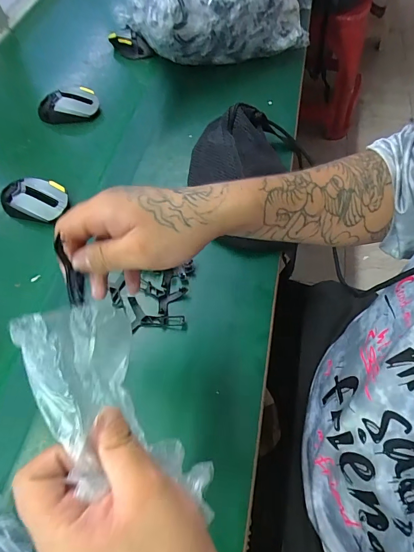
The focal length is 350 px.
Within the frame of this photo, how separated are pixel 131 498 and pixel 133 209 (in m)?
0.18

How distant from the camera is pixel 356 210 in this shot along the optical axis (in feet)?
1.12

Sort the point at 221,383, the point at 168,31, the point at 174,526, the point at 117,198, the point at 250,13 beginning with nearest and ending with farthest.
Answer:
the point at 174,526 < the point at 117,198 < the point at 221,383 < the point at 168,31 < the point at 250,13

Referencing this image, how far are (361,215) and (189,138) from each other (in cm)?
35.8

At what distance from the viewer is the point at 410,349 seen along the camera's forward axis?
266 millimetres

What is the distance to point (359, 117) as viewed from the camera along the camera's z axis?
62.61 inches

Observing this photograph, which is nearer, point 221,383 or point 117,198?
point 117,198

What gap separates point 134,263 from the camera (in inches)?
10.50

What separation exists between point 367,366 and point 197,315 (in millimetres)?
208

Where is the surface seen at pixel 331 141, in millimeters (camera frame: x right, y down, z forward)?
(572, -615, 1622)

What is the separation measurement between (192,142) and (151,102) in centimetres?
15.2

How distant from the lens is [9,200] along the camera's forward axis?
0.52 meters

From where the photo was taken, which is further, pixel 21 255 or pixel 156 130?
pixel 156 130

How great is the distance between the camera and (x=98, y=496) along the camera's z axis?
205 millimetres

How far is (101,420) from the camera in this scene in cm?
22.7

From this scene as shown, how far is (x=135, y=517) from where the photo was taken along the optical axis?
0.19 m

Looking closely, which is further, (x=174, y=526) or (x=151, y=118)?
(x=151, y=118)

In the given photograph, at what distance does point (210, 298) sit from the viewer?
1.539 feet

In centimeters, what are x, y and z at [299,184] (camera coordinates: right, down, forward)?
(8.3, -8.3, 31.9)

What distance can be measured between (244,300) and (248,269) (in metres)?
0.05

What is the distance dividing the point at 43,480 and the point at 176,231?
176mm

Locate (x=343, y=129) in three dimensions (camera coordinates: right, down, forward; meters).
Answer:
(0.616, -0.660, 1.596)

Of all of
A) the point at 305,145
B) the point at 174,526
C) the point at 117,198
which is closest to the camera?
the point at 174,526
